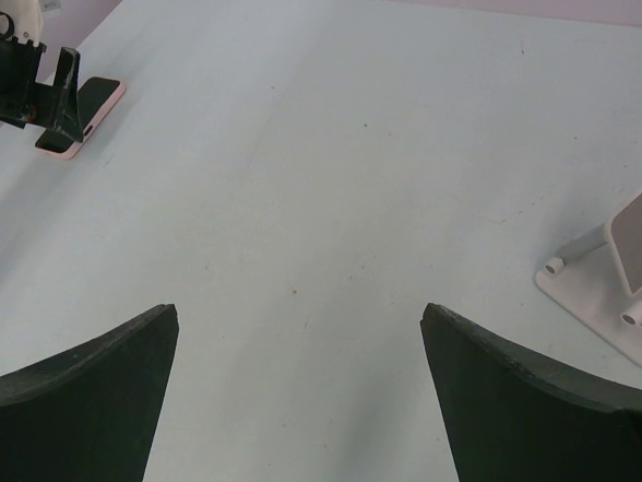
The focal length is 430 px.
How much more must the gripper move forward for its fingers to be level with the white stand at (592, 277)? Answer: Roughly 5.6 in ahead of the tips.
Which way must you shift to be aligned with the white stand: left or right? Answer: The answer is right.
